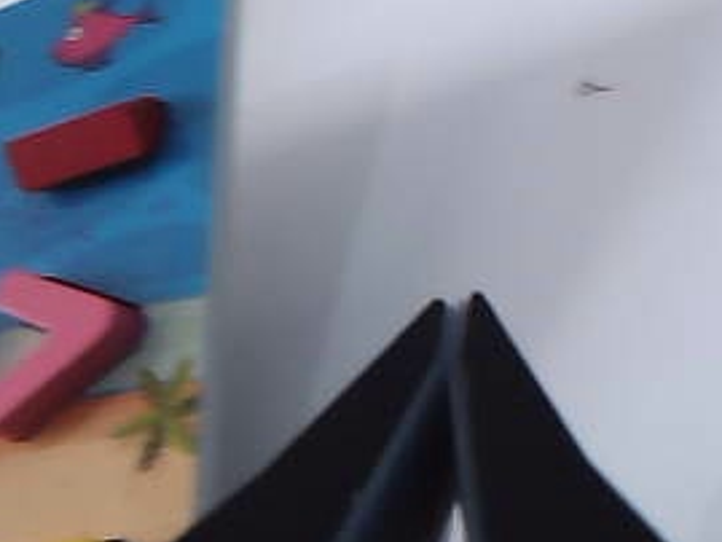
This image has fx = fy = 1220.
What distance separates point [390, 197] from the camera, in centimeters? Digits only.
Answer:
30.5
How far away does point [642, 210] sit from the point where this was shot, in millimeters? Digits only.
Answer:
254
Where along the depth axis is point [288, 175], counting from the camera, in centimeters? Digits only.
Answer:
33.7
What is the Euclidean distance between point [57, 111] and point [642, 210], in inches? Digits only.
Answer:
5.4
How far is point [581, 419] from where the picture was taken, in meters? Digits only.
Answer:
0.227
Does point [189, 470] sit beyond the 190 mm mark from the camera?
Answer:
Yes.
